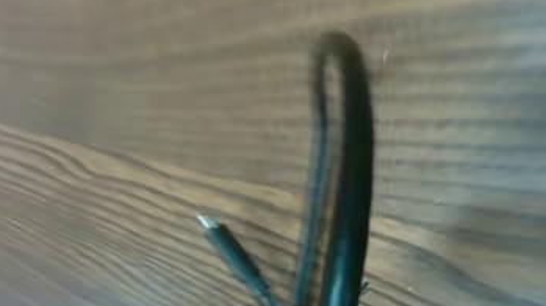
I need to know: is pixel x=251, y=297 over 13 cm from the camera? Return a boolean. True
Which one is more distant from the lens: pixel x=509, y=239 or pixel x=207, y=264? Pixel x=207, y=264
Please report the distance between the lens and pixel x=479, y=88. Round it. 15 cm
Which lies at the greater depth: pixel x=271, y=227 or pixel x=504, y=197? Pixel x=271, y=227
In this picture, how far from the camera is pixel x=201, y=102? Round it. 22 cm
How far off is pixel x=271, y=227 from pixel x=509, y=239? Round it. 9 cm
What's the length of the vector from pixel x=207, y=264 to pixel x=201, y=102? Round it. 7 cm
